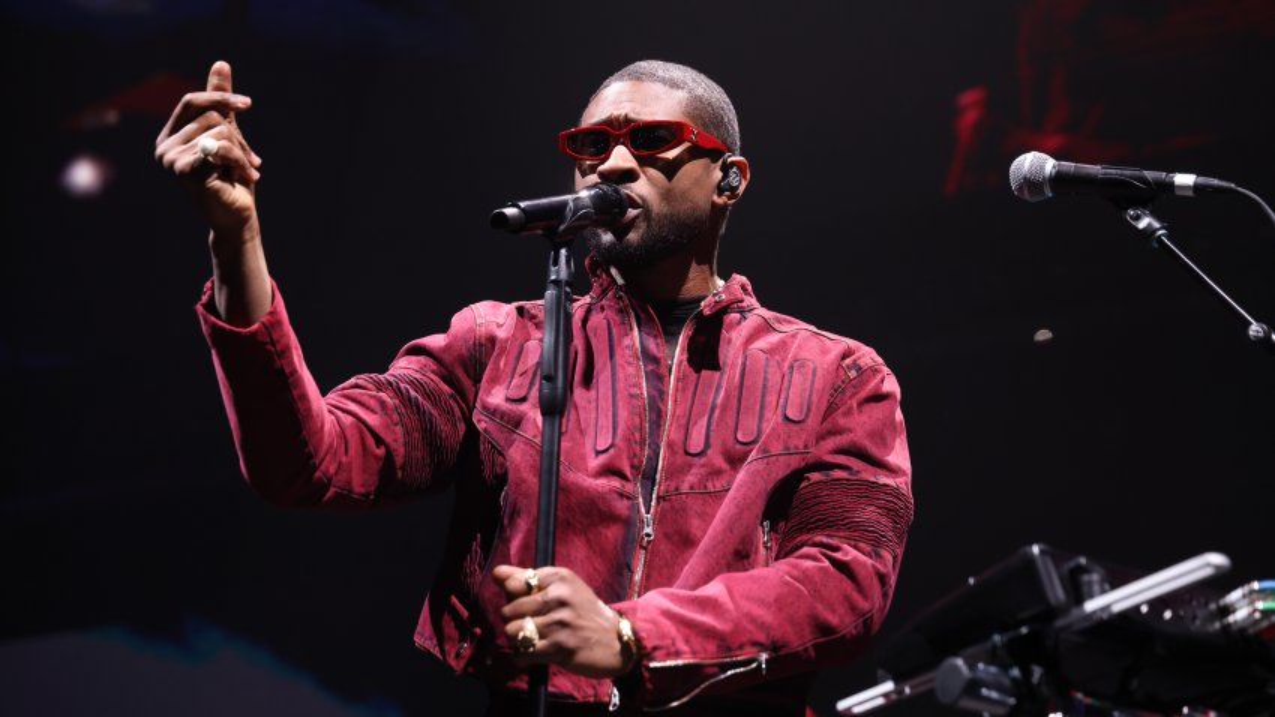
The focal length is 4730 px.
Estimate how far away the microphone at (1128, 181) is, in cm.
497.4
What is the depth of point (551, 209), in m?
4.628
